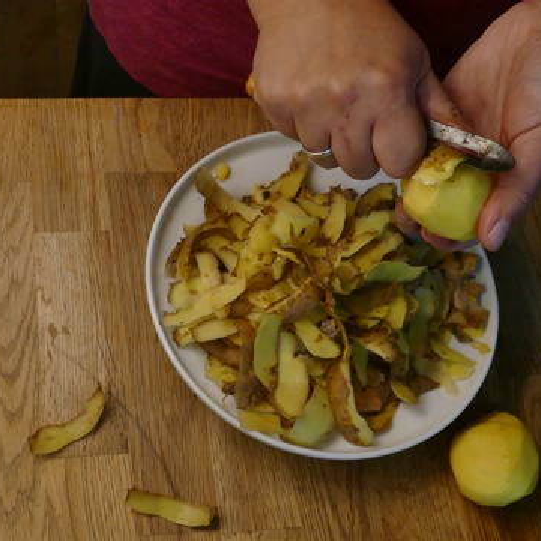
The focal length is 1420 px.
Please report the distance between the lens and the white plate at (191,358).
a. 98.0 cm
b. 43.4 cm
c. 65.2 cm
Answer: a
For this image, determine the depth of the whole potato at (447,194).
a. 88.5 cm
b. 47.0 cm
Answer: a
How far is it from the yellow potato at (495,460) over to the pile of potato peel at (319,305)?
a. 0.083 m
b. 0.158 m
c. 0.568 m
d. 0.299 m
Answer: b
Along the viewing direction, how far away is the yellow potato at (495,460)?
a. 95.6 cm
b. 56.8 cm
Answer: a
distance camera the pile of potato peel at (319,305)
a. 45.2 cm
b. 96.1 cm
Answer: b
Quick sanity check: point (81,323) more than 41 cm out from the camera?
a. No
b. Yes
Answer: b
